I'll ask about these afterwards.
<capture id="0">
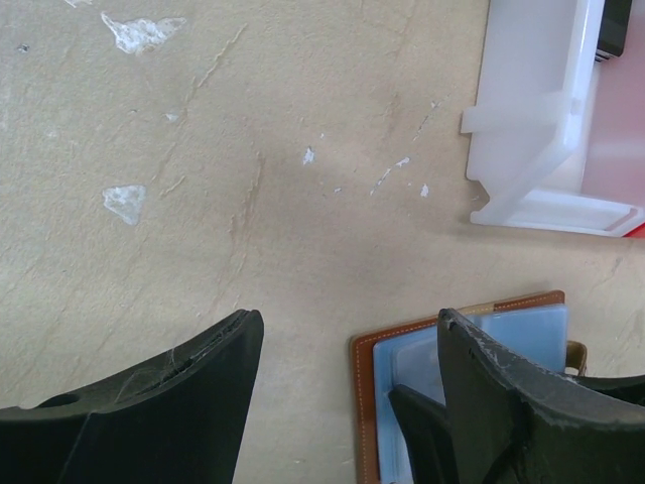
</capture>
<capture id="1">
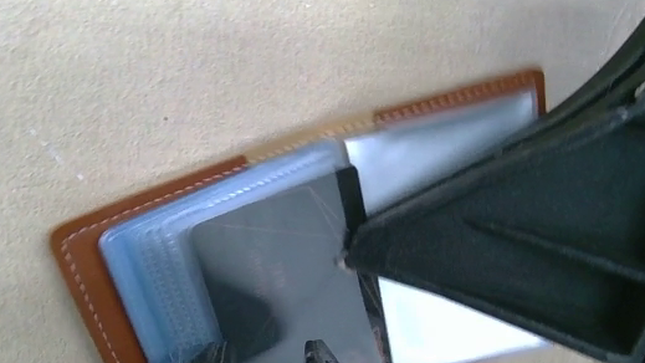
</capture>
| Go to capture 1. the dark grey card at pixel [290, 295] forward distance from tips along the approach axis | 2cm. |
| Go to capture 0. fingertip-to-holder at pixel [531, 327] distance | 19cm. |
